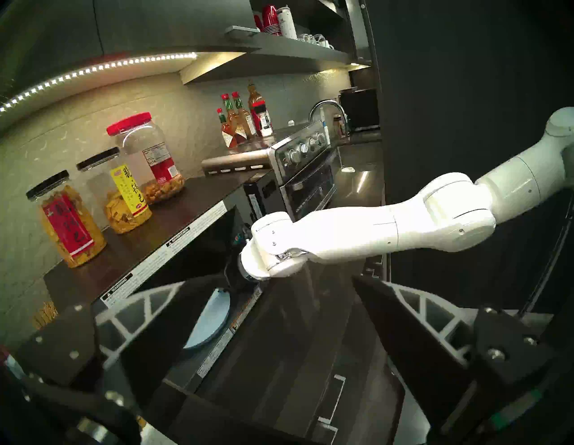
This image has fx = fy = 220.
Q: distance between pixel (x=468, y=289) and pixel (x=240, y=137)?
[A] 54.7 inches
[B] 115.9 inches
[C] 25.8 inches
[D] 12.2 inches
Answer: A
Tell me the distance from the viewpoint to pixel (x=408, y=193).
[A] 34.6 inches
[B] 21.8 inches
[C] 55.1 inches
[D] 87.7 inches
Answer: A
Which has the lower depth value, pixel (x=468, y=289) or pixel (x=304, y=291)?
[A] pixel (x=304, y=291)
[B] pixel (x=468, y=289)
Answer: A
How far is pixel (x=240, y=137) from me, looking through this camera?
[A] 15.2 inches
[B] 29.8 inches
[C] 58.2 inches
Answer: B
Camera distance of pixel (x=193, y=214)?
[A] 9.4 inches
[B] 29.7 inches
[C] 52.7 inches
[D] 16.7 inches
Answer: D
